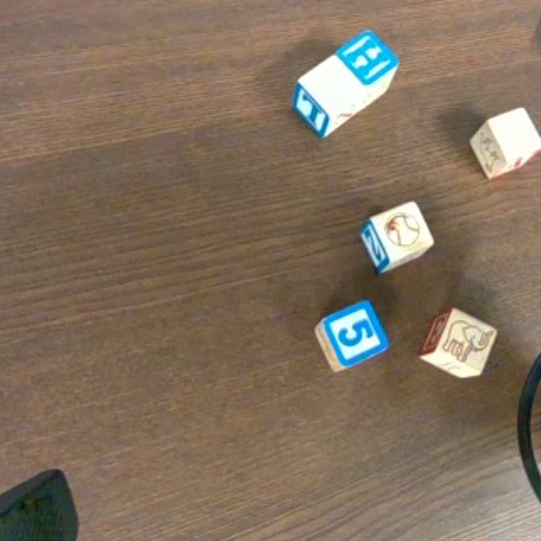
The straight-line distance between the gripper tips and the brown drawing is 231 mm.
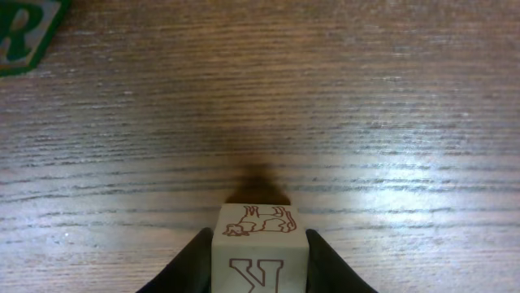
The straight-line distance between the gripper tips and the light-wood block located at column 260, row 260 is 17 mm.
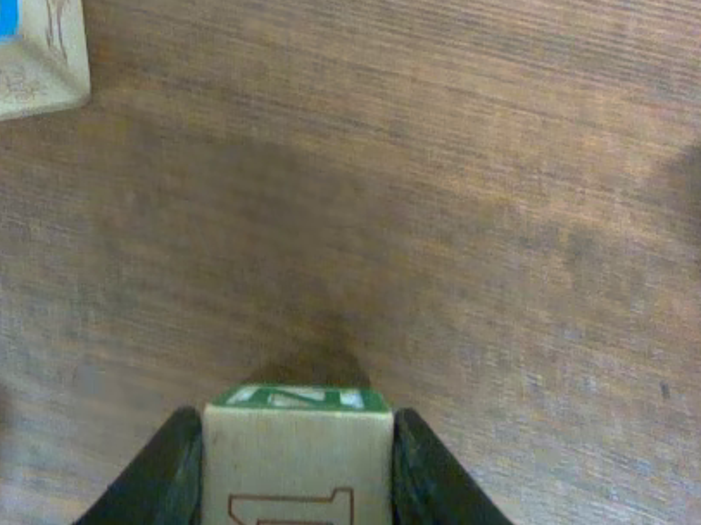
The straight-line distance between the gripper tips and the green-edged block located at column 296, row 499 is 14 mm.
